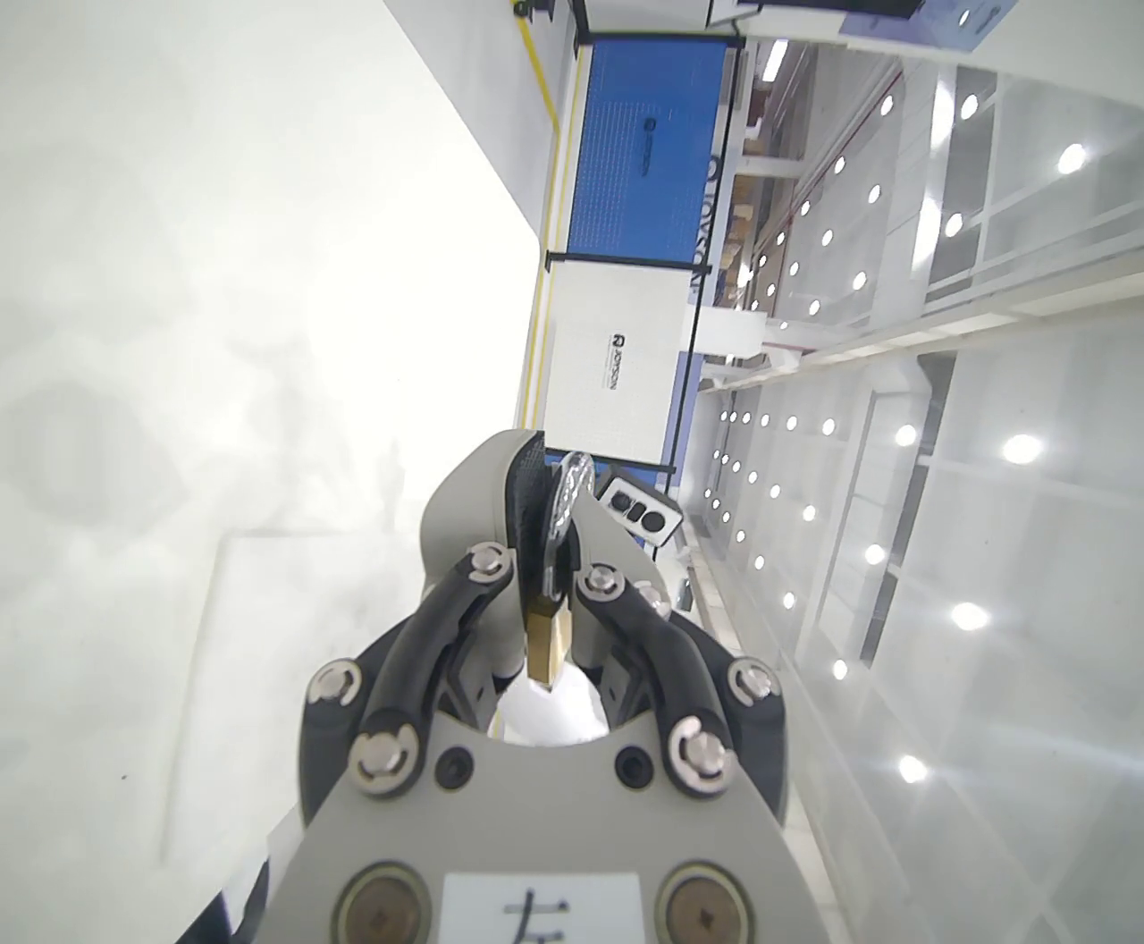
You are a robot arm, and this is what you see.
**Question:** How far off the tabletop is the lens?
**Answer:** 206 millimeters

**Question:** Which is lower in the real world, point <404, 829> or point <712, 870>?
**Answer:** point <404, 829>

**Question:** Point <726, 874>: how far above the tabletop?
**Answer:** 229 millimeters

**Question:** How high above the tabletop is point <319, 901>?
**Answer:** 183 millimeters

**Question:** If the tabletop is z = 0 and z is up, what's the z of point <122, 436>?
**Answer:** 0 millimeters

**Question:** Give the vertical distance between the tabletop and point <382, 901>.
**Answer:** 190 millimeters

